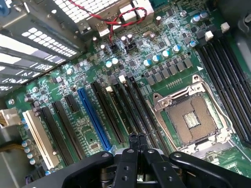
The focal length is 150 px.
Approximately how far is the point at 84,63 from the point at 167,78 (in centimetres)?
11.4

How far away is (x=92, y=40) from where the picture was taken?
0.210 meters

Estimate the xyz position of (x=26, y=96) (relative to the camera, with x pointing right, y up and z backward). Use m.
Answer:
(-0.144, -0.001, -0.223)

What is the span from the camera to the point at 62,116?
0.211 m

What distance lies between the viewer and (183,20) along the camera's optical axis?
0.653 feet

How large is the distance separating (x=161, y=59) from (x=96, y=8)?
0.099 meters

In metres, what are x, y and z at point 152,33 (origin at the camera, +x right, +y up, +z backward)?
(0.034, 0.077, -0.191)

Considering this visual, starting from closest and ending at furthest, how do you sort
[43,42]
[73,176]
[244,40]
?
[73,176], [43,42], [244,40]

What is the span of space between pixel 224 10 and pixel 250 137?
162mm

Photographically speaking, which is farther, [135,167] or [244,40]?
[244,40]

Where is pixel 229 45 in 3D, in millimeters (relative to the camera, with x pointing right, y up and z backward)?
(132, 64, -192)

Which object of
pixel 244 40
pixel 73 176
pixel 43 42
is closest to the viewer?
pixel 73 176

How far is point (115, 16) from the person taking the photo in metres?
0.191

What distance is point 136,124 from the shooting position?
204 millimetres

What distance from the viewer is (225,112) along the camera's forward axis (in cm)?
19.7

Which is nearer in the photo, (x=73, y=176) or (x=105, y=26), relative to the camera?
(x=73, y=176)

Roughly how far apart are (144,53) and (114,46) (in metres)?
0.041

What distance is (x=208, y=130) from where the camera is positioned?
19.8 centimetres

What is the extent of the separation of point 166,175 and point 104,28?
0.579ft

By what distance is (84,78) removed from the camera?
0.214 meters

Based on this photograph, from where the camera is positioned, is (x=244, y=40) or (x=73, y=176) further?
(x=244, y=40)

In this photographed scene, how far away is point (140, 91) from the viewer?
0.202 meters

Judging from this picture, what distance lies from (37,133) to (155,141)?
0.158 meters
